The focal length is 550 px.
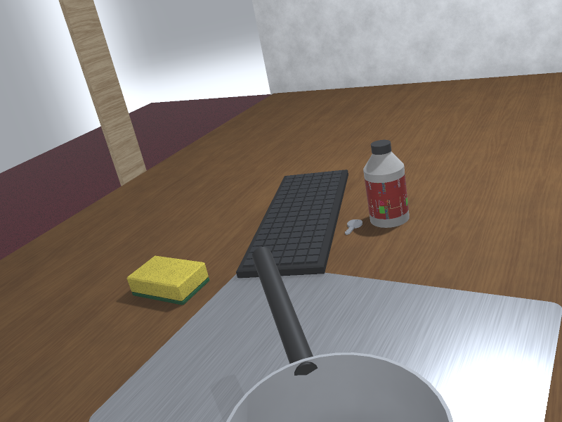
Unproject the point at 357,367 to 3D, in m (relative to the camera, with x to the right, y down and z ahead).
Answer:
(0.065, 0.134, 0.468)

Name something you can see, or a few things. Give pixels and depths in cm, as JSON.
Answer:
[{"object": "keyboard", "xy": [299, 224], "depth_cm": 88.6}, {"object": "bottle", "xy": [386, 187], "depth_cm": 82.7}, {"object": "sponge", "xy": [168, 279], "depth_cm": 77.3}, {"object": "key", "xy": [353, 225], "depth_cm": 87.8}]

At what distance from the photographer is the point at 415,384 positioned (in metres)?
0.434

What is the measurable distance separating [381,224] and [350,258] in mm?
98

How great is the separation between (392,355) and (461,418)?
0.107m

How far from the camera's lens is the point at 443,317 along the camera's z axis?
63.4cm

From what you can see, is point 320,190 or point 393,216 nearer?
point 393,216

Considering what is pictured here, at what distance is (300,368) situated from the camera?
468 mm

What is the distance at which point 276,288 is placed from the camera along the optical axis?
1.801 ft

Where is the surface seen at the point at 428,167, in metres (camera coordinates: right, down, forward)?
(0.282, -0.084, 1.044)

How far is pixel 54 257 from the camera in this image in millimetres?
997

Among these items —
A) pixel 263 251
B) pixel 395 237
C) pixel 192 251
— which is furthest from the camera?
pixel 192 251

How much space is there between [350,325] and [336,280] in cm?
10.3

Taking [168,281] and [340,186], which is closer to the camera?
[168,281]

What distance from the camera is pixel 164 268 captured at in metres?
0.806

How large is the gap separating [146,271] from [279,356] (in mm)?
279

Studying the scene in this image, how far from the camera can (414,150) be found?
1.138 metres

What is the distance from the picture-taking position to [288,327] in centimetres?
50.4
